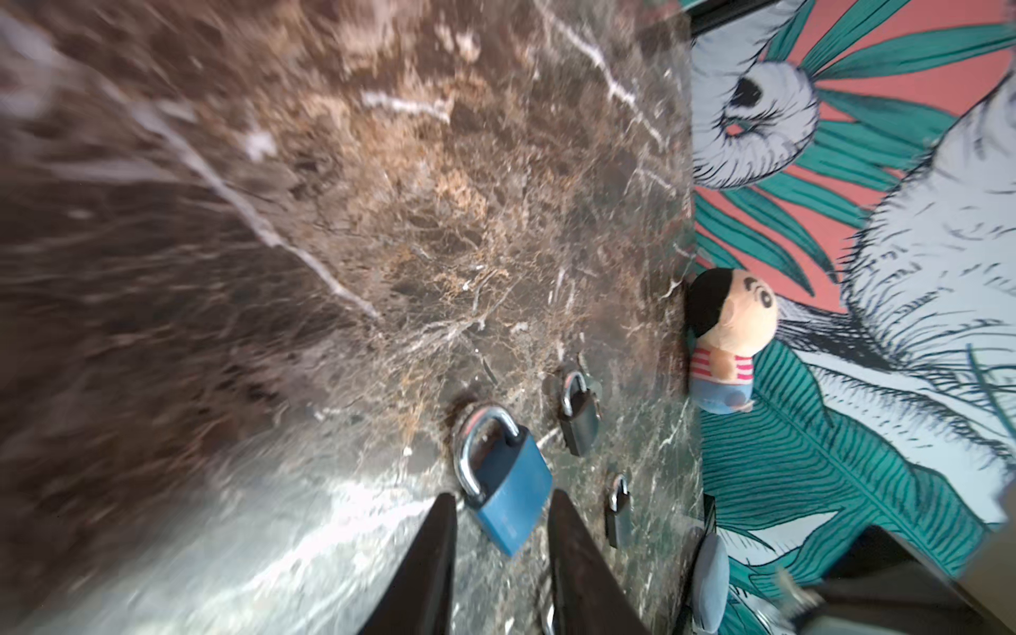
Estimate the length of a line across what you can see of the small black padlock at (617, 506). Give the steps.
Physical size: about 5.7 cm
Opposite edges: (616, 476), (620, 548)
Size in pixels = sqrt((620 - 616)^2 + (548 - 476)^2) = 72 px
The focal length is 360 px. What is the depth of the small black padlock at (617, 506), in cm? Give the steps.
Depth = focal length * physical size / size in pixels = 360 * 5.7 / 72 = 28.5 cm
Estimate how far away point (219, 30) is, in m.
0.096
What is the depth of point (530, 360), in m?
0.207
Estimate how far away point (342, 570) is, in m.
0.123
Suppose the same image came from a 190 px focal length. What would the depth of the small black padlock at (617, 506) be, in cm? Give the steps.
Depth = focal length * physical size / size in pixels = 190 * 5.7 / 72 = 15.0 cm
